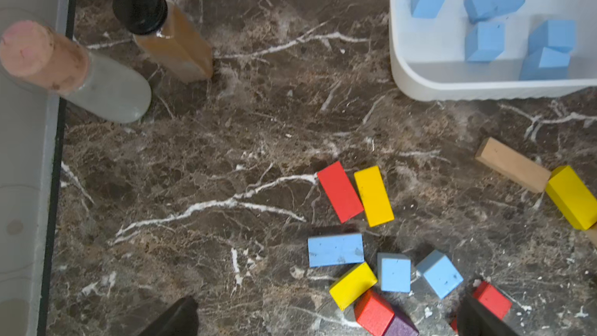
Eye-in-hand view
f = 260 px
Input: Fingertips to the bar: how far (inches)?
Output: around 7.6 inches
